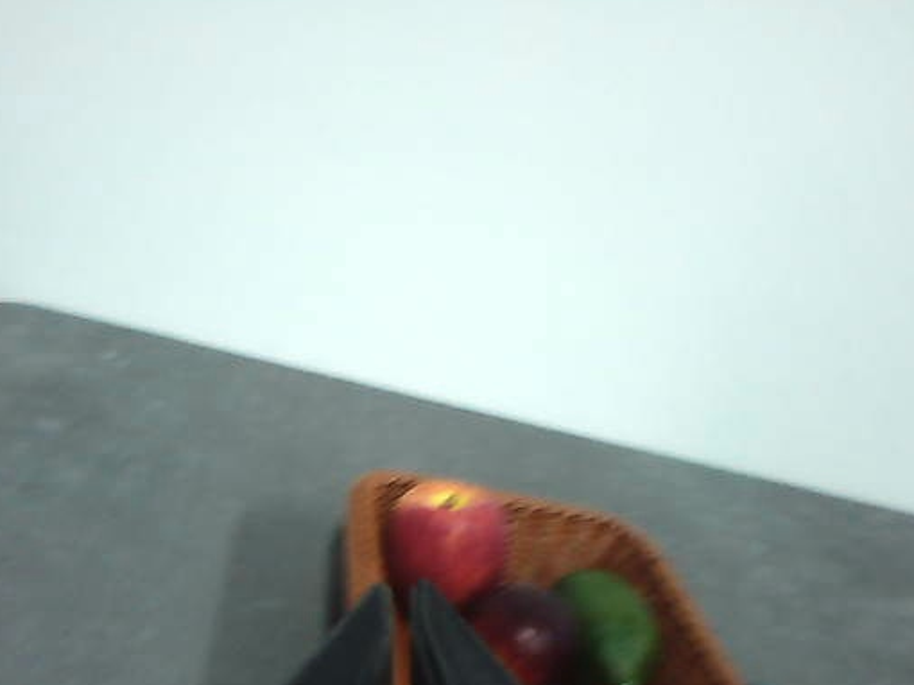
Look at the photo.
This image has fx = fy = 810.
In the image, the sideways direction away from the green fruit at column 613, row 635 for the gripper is left.
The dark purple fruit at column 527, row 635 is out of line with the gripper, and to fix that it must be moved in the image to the left.
